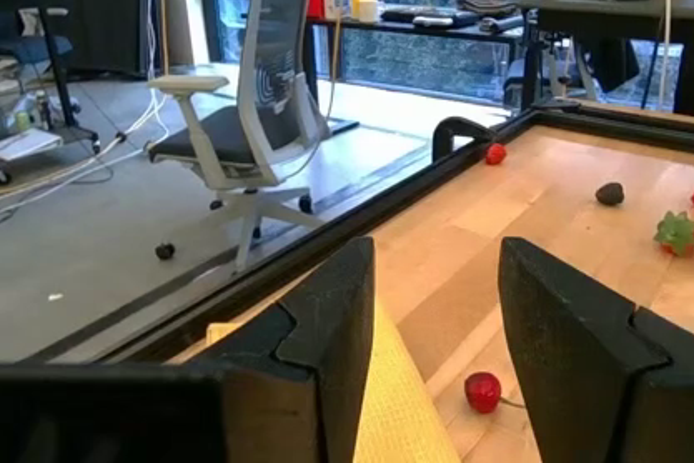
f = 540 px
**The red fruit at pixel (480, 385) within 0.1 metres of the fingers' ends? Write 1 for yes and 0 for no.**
0

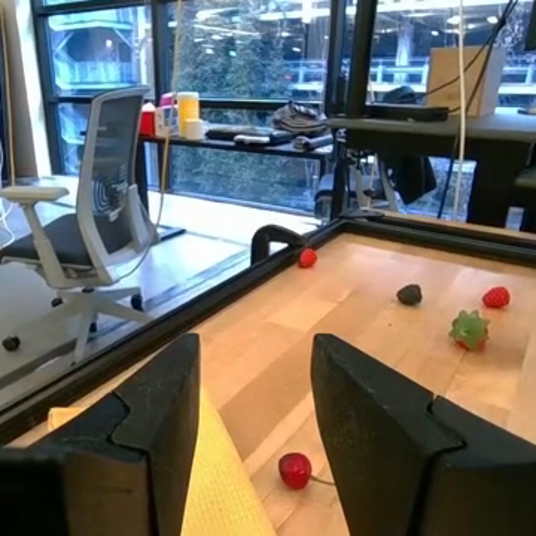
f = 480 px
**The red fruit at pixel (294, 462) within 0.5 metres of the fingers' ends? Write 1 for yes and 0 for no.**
1

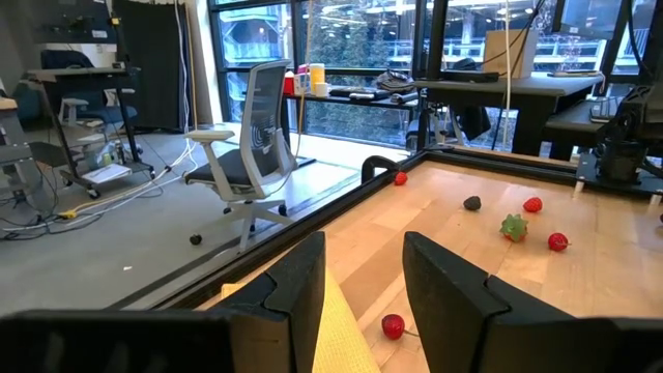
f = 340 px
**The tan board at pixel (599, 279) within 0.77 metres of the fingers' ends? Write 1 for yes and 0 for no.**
1

